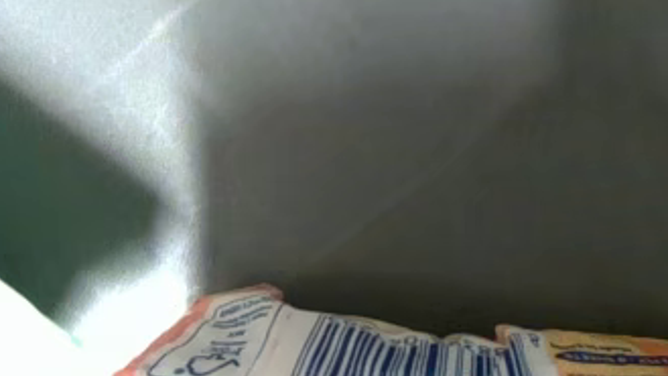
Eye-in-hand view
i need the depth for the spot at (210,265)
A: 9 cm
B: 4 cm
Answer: A
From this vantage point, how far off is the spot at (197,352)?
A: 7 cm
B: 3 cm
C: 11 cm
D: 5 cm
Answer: A
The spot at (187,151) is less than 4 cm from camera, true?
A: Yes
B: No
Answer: B
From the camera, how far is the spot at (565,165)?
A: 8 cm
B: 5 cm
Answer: A
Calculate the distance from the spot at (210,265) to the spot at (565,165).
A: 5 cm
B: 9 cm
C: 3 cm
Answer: A
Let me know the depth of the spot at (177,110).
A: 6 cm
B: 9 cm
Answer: B
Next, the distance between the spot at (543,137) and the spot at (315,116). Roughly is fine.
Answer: 3 cm
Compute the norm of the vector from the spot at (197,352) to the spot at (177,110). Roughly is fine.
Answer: 3 cm
